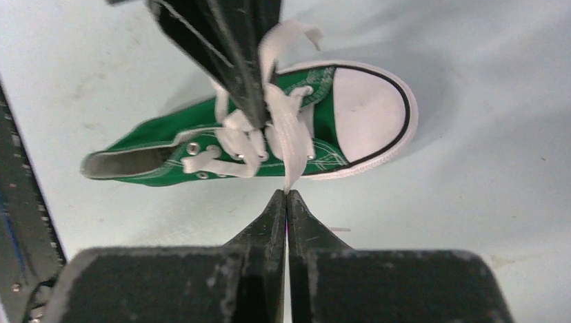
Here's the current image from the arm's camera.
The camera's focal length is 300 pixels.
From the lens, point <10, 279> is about 38 centimetres away.
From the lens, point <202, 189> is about 30 centimetres away.
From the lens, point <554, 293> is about 22 centimetres away.
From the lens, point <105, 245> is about 34 centimetres away.
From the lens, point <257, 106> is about 16 centimetres away.
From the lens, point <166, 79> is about 30 centimetres away.
